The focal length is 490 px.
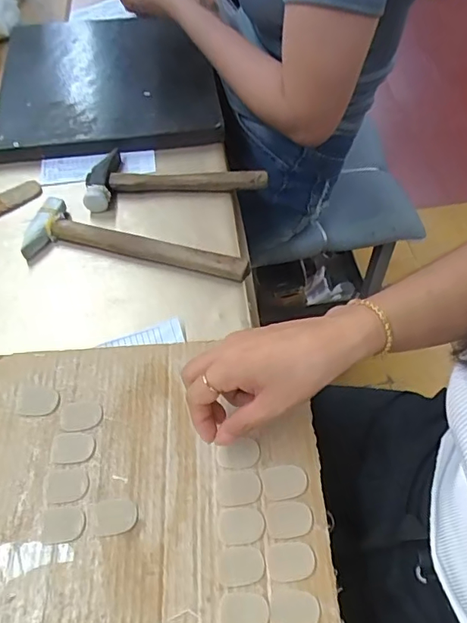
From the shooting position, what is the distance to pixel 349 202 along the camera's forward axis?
90.2cm

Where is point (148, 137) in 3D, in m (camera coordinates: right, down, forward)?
(-0.107, -0.220, 0.644)

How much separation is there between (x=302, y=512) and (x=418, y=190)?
1.86 m

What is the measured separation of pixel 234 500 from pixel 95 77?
0.61 metres

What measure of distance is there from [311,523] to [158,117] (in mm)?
528

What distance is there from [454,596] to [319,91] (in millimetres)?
506

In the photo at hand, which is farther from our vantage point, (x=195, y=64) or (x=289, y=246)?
(x=289, y=246)

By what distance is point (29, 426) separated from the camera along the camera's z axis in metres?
0.42

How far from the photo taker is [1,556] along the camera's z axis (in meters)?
0.36

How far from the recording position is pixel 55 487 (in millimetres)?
387

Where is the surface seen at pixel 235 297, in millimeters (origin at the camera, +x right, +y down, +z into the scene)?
(2, -14, 522)

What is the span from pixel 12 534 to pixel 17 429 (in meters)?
0.09

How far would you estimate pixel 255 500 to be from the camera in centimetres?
37.7

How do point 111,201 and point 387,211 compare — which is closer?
point 111,201

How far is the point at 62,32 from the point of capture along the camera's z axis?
30.56 inches

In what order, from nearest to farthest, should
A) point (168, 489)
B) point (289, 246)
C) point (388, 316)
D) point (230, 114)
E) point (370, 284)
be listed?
point (388, 316), point (168, 489), point (230, 114), point (289, 246), point (370, 284)

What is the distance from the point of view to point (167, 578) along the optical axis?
351 mm

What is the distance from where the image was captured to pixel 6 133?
635 millimetres

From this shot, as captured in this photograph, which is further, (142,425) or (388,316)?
(142,425)

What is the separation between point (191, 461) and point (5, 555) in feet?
0.49

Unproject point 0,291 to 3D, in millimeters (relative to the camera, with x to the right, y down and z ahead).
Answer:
(-250, -21, 543)

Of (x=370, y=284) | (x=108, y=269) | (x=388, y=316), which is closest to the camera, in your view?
(x=388, y=316)

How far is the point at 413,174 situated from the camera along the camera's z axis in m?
1.94
